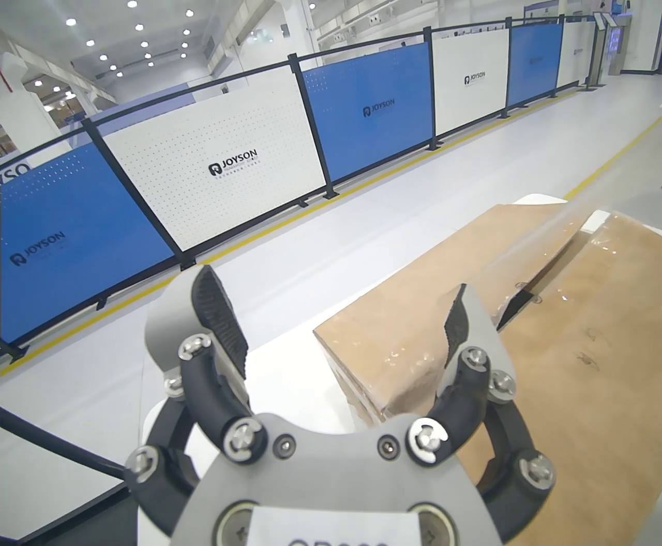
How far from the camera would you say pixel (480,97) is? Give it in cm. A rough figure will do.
283 cm

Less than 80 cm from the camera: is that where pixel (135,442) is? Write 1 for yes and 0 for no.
0

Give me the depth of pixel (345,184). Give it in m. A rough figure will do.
2.71 m

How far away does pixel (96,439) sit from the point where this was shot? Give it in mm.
1064 mm

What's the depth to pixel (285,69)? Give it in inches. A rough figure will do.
74 in

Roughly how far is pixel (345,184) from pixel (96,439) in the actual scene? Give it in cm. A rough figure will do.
270 cm

